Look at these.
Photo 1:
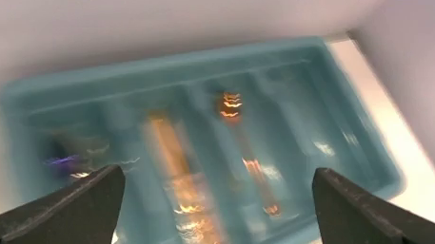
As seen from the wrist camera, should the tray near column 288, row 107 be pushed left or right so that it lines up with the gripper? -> left
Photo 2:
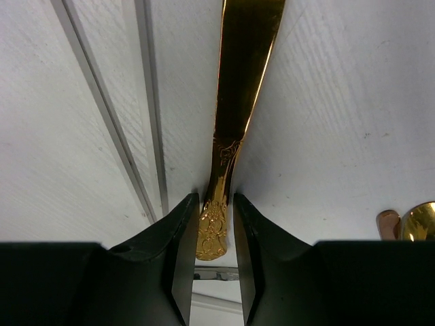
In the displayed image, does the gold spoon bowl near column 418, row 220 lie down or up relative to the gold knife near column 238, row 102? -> down
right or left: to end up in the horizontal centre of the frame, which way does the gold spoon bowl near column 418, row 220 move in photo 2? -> left
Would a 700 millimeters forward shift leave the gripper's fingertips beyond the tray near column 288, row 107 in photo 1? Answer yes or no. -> Yes.
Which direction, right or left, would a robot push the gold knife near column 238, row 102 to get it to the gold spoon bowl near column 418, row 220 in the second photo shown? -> right
